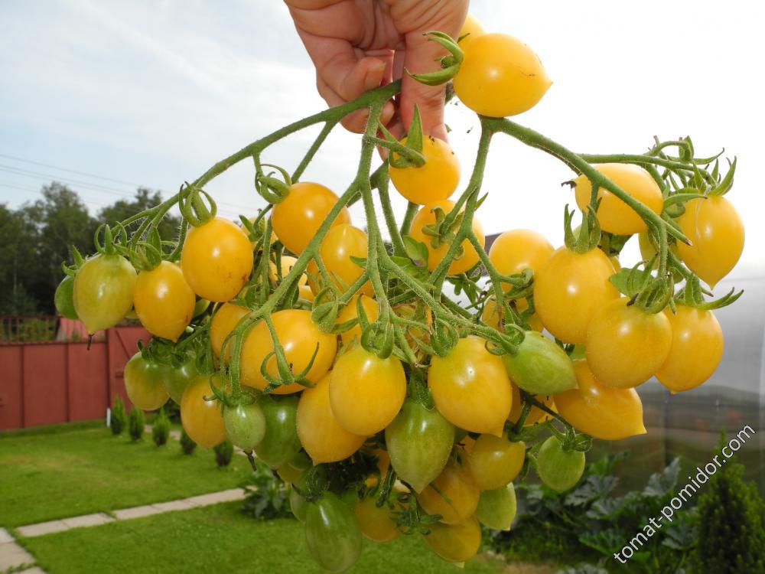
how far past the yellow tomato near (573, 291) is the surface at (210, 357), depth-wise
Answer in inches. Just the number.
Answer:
2.3
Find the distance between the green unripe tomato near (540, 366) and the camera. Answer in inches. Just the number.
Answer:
14.6
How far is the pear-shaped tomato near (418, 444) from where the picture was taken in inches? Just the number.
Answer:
15.4
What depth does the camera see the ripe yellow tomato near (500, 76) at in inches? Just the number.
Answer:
16.2
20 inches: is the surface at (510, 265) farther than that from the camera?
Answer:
No.
